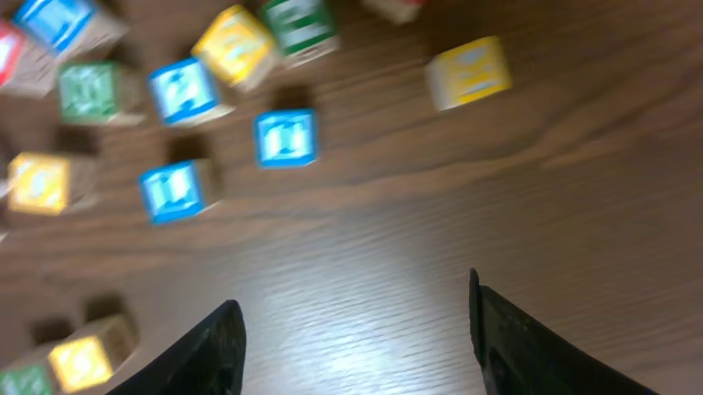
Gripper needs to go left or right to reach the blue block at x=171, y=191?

My answer: left.

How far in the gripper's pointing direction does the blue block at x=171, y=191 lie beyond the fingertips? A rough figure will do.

About 12cm, forward only.

